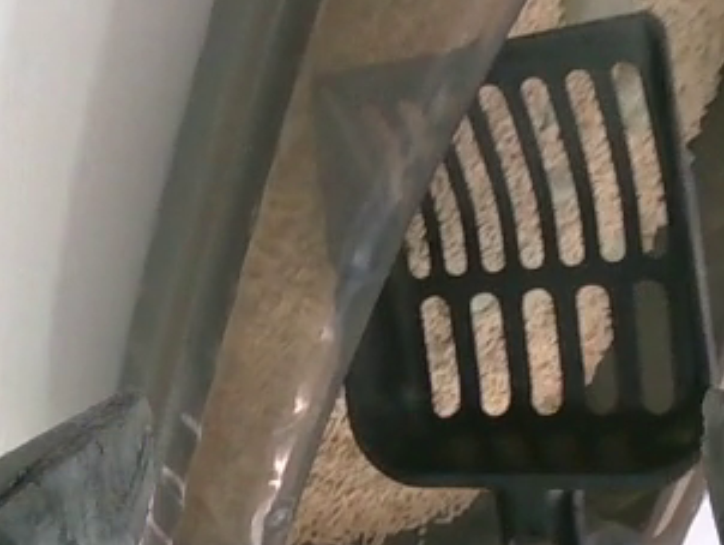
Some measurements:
How far back from the lens is the surface at (329, 126)? Round it.
Answer: About 21 cm
Estimate how far from the lens the surface at (665, 260) is. Round it.
Answer: About 22 cm
How far from the camera would you say the surface at (169, 349) is? Round it.
Answer: About 24 cm
Say the depth of the surface at (178, 526). Round it.
Answer: About 23 cm
the depth at the surface at (626, 315)? Round it.
Answer: About 23 cm
Identify the one closer to the camera: the surface at (39, 274) or the surface at (216, 310).
Answer: The surface at (216, 310)
